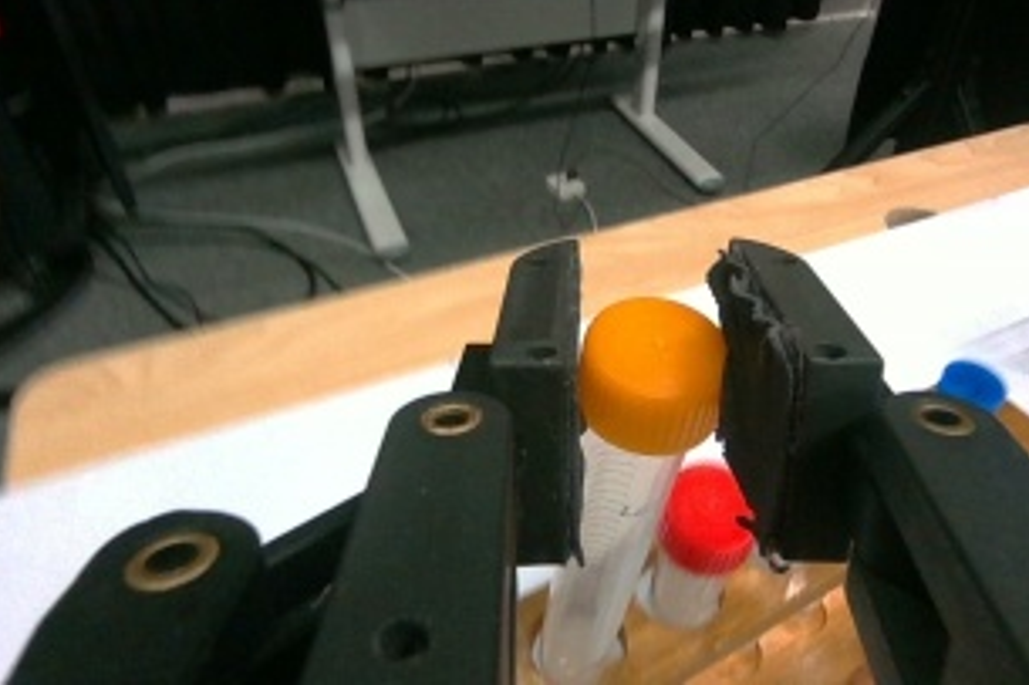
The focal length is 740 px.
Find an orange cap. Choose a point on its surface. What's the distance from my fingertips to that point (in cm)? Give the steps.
Where the fingertips would meet: at (646, 329), depth ~ 11.4 cm
Orange cap: at (649, 362), depth ~ 9.2 cm
Forward = object depth - fingertip depth = 9.2 - 11.4 = -2.2 cm
Right of the fingertips ~ -0.1 cm
Down from the fingertips ~ 0.3 cm
Total distance = sqrt(forward**2 + right**2 + down**2) = sqrt((-2.2)**2 + (-0.1)**2 + 0.3**2) = 2.2 cm
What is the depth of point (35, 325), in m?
1.25
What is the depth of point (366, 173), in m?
1.63
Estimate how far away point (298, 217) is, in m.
1.56
